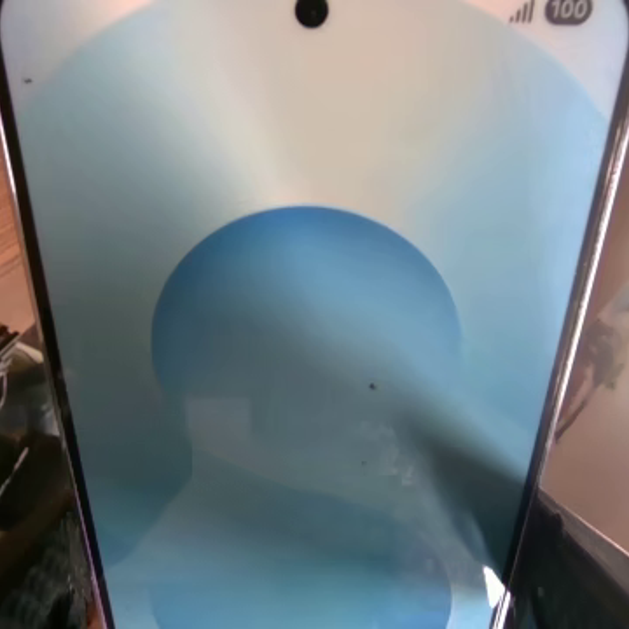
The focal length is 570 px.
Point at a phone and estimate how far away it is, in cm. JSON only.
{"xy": [313, 172], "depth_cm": 6.7}
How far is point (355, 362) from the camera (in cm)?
7.8
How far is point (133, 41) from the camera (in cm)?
6.2
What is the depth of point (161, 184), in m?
0.069
